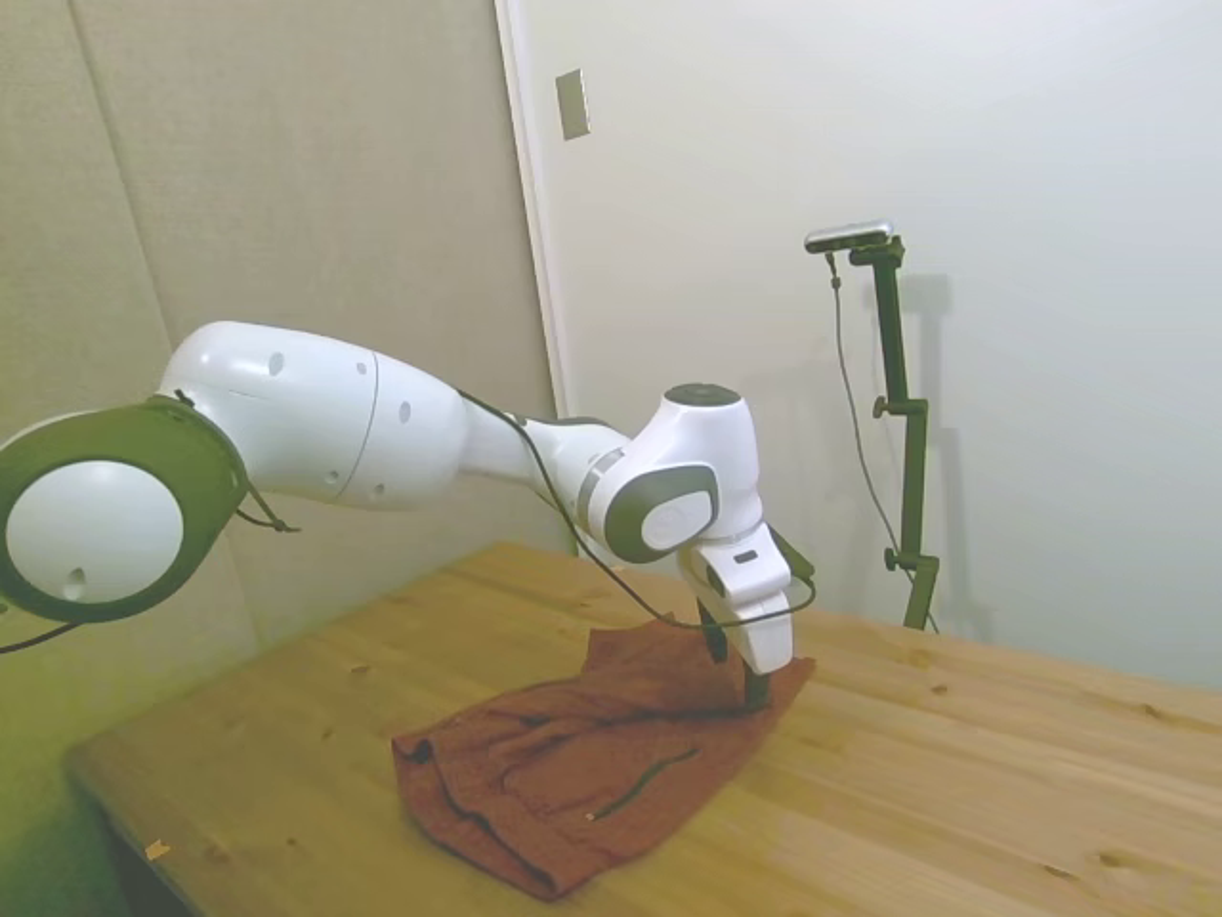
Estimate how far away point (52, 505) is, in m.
0.334
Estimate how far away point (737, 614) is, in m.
0.665
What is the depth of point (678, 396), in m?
0.644
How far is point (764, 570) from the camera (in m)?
0.663
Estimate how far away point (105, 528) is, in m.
0.343
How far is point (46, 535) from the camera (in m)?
0.333
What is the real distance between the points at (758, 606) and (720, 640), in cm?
18.6
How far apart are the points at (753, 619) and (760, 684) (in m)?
0.122
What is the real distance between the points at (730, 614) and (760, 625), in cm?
5.4
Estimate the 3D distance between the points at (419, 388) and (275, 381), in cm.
8.8
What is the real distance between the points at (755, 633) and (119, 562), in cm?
48.6
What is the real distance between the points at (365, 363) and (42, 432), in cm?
17.3
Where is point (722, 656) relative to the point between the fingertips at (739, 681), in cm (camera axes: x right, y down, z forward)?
-1.4, -1.8, 3.3
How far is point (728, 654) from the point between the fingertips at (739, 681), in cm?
4.0
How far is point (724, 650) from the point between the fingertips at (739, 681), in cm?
4.1
